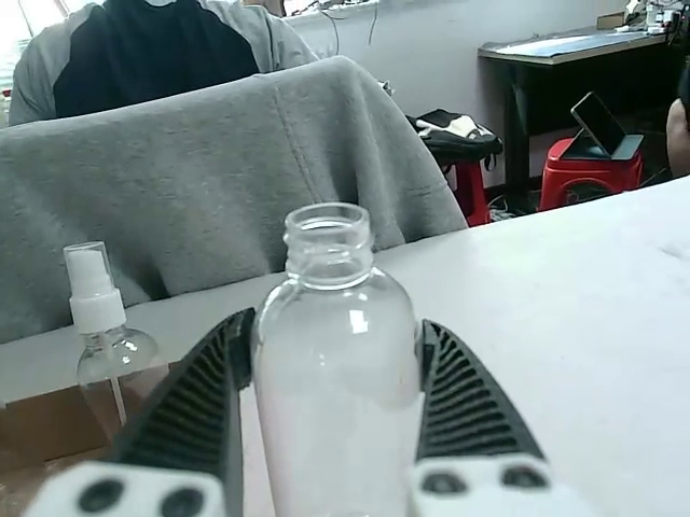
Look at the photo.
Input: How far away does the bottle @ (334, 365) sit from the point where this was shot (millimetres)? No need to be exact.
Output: 117 millimetres
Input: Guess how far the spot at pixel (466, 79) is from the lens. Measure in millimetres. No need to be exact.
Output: 2294 millimetres
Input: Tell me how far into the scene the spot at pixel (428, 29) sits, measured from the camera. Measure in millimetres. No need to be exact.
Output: 2179 millimetres
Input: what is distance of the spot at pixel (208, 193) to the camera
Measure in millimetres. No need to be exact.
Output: 470 millimetres
